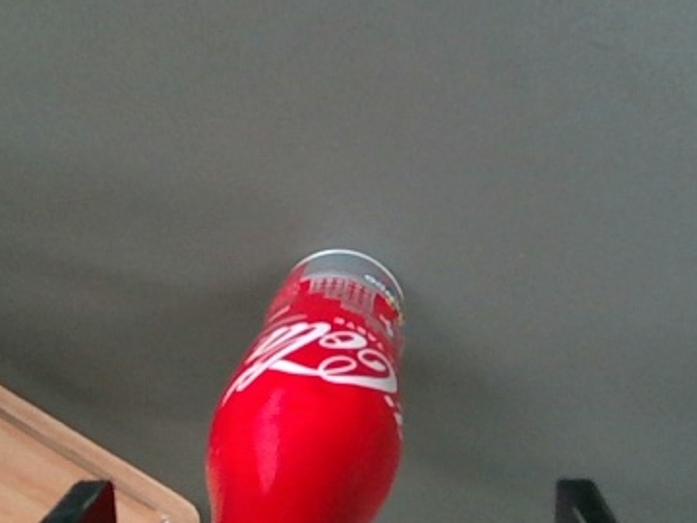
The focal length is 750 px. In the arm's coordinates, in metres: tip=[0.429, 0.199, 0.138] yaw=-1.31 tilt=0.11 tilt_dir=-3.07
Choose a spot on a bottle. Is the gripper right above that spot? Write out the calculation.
Bottle: pixel (299, 491)
Going straight down, the gripper lands at: (336, 440)
Error right in the image: about -0.007 m
Error up in the image: about -0.004 m
Image right, in the arm's axes = (cos(yaw), sin(yaw)) = (cos(-1.31), sin(-1.31)) = (0.258, -0.966)
Image up, in the arm's axes = (-sin(yaw), cos(yaw)) = (0.966, 0.258)
Move = error right * image right + error up * image up = -0.007 * (0.258, -0.966) + (-0.004) * (0.966, 0.258) = (-0.006, 0.006) m
New position = tip + move = (0.429, 0.199) + (-0.006, 0.006) = (0.423, 0.205) m
Length of the move = sqrt((-0.006)^2 + 0.006^2) = 0.008 m
Lined up (within 0.02 m)? 0.008 < 0.02, so yes
